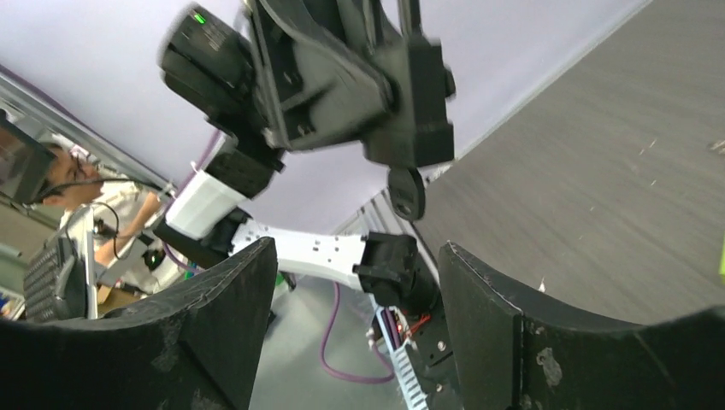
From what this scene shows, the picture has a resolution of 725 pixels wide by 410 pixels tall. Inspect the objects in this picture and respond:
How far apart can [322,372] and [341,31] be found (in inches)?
21.95

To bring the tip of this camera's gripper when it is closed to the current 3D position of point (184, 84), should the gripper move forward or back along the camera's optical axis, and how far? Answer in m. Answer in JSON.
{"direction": "forward", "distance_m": 0.124}

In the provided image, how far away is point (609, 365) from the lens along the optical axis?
0.051 meters

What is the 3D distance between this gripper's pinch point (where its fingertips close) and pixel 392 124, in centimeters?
5.4

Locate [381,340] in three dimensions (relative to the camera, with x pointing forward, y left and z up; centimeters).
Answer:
(57.8, -2.7, -21.0)

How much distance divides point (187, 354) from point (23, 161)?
609 millimetres

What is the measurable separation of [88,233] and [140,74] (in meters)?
0.259

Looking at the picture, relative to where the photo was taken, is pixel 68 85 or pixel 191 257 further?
pixel 68 85

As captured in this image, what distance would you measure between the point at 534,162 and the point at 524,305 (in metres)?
0.577

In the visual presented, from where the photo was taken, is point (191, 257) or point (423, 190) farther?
point (191, 257)

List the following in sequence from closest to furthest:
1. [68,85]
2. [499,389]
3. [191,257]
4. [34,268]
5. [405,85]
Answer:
[499,389], [405,85], [191,257], [68,85], [34,268]

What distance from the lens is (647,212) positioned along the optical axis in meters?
0.440

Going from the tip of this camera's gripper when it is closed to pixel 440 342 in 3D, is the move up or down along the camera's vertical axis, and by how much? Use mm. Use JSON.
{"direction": "down", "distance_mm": 167}

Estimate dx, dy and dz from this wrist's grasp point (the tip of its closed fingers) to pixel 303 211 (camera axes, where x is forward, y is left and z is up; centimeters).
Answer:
(64.5, 12.7, 0.5)

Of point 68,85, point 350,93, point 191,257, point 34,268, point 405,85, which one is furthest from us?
point 34,268

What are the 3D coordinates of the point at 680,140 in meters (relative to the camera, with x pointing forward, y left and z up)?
(0.465, -0.403, 0.084)

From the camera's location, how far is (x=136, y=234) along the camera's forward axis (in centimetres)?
69.7

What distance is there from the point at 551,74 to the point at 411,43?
68.4 cm

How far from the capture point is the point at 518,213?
22.01 inches

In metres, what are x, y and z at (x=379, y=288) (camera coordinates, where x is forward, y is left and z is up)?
(0.475, -0.019, -0.106)

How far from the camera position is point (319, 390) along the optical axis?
600mm

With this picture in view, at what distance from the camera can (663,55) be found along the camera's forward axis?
558 mm

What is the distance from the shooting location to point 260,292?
0.124m

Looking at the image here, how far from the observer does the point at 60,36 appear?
1.752 feet

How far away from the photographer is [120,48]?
0.558m

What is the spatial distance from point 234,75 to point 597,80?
1.986ft
